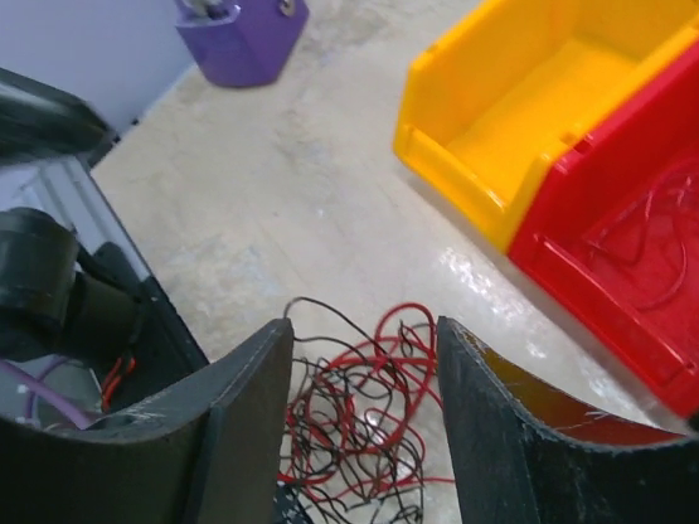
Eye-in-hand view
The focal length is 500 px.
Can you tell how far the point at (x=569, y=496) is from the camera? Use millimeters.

The camera is 52 mm from the point at (x=569, y=496).

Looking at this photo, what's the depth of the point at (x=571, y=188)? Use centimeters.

Its depth is about 25 cm.

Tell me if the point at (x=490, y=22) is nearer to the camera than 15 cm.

No

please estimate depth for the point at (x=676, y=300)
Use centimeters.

I'd estimate 26 cm.

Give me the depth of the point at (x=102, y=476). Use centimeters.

That's 5 cm.

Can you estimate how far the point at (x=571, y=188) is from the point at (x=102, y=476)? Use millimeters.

I'd say 255 mm.

